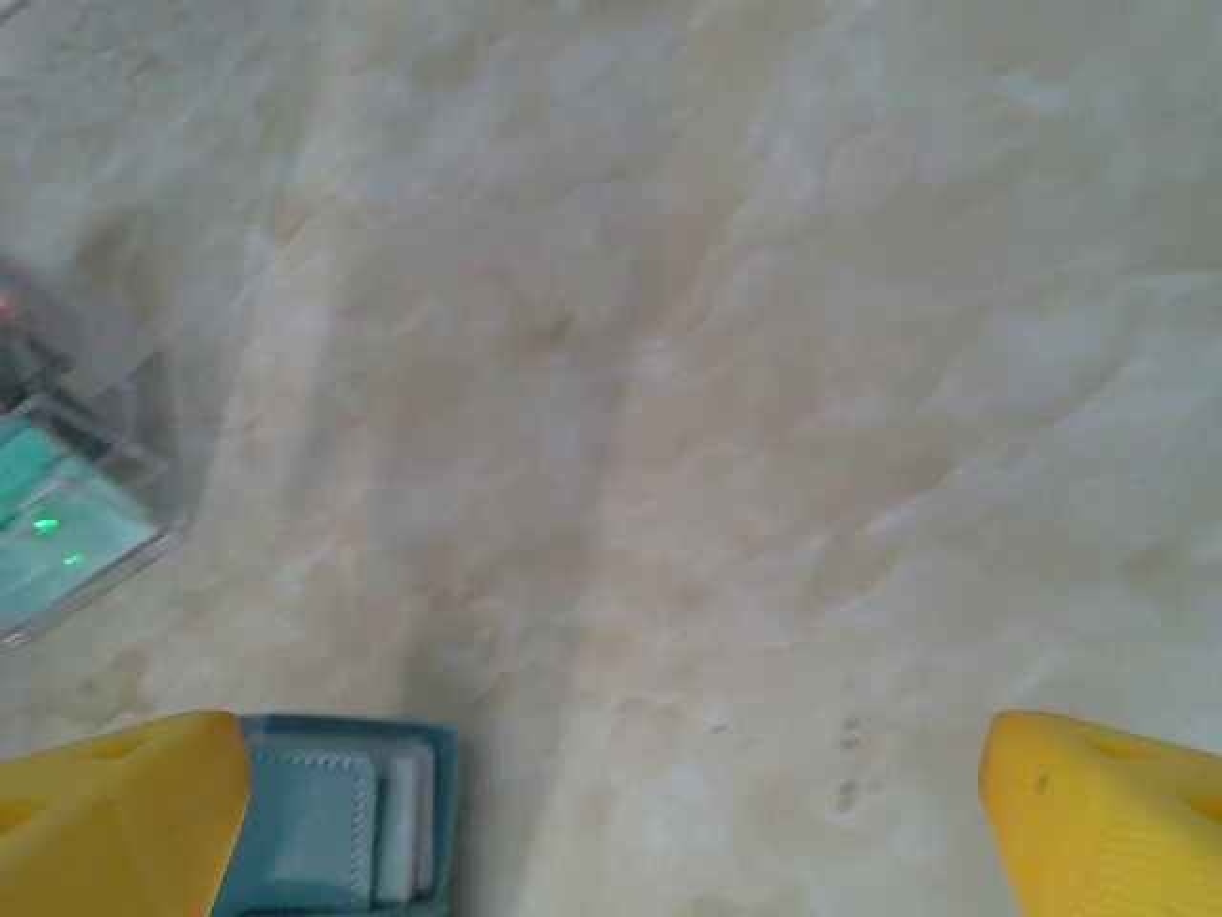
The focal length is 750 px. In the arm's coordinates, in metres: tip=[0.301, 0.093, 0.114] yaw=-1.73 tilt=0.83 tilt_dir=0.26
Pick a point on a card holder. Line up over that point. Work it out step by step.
Card holder: pixel (325, 818)
Where the gripper would land: (787, 719)
Offset right in the picture ~ -0.104 m
Offset up in the picture ~ -0.023 m
Picture right, in the arm's axes = (cos(yaw), sin(yaw)) = (cos(-1.73), sin(-1.73)) = (-0.159, -0.987)
Picture up, in the arm's axes = (-sin(yaw), cos(yaw)) = (0.987, -0.159)
Move = offset right * picture right + offset up * picture up = -0.104 * (-0.159, -0.987) + (-0.023) * (0.987, -0.159) = (-0.006, 0.106) m
Target = tip + move = (0.301, 0.093) + (-0.006, 0.106) = (0.295, 0.199) m
Distance to move = sqrt((-0.006)**2 + 0.106**2) = 0.106 m
Already lined up (within 0.02 m)? 0.106 >= 0.02, so no
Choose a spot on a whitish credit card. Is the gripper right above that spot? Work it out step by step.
Whitish credit card: pixel (401, 826)
Where the gripper would land: (787, 719)
Offset right in the picture ~ -0.091 m
Offset up in the picture ~ -0.025 m
Picture right, in the arm's axes = (cos(yaw), sin(yaw)) = (cos(-1.73), sin(-1.73)) = (-0.159, -0.987)
Picture up, in the arm's axes = (-sin(yaw), cos(yaw)) = (0.987, -0.159)
Move = offset right * picture right + offset up * picture up = -0.091 * (-0.159, -0.987) + (-0.025) * (0.987, -0.159) = (-0.010, 0.094) m
Target = tip + move = (0.301, 0.093) + (-0.010, 0.094) = (0.291, 0.187) m
Distance to move = sqrt((-0.010)**2 + 0.094**2) = 0.095 m
Lined up (within 0.02 m)? 0.095 >= 0.02, so no
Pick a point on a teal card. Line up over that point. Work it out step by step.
Teal card: pixel (58, 526)
Where the gripper would land: (787, 719)
Offset right in the picture ~ -0.258 m
Offset up in the picture ~ 0.066 m
Picture right, in the arm's axes = (cos(yaw), sin(yaw)) = (cos(-1.73), sin(-1.73)) = (-0.159, -0.987)
Picture up, in the arm's axes = (-sin(yaw), cos(yaw)) = (0.987, -0.159)
Move = offset right * picture right + offset up * picture up = -0.258 * (-0.159, -0.987) + 0.066 * (0.987, -0.159) = (0.106, 0.244) m
Target = tip + move = (0.301, 0.093) + (0.106, 0.244) = (0.407, 0.337) m
Distance to move = sqrt(0.106**2 + 0.244**2) = 0.266 m
Already lined up (within 0.02 m)? 0.266 >= 0.02, so no
